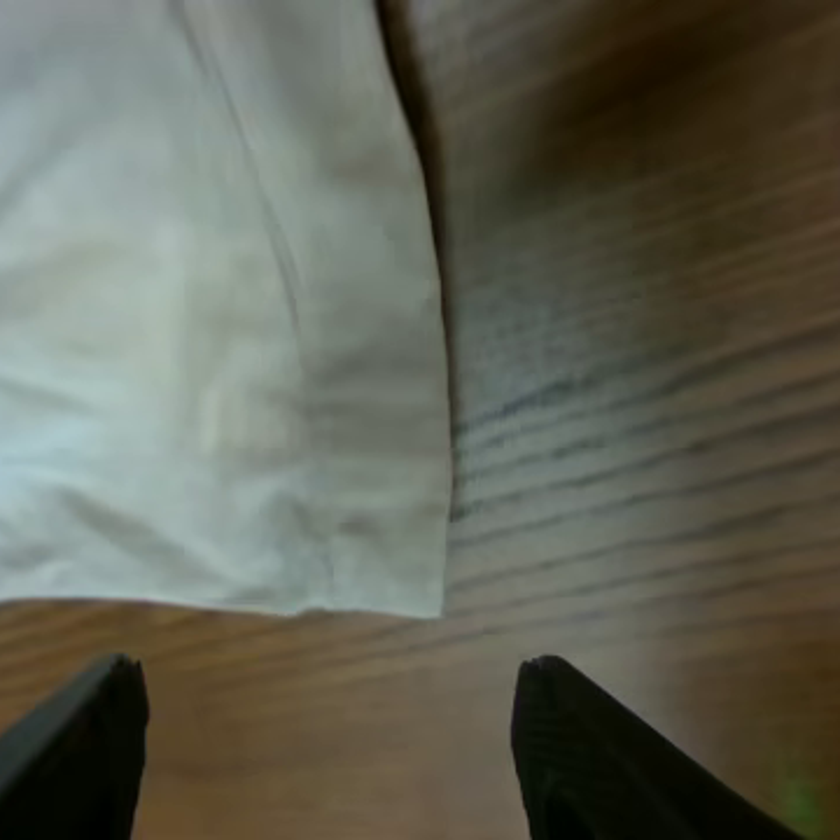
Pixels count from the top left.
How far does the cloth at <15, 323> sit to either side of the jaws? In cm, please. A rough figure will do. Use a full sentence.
The lateral offset of the cloth at <15, 323> from the gripper fingertips is 7 cm to the left.

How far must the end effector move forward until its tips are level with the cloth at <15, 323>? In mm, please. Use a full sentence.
Only counting the approach direction, the cloth at <15, 323> is forward of the fingertip plane by 90 mm.

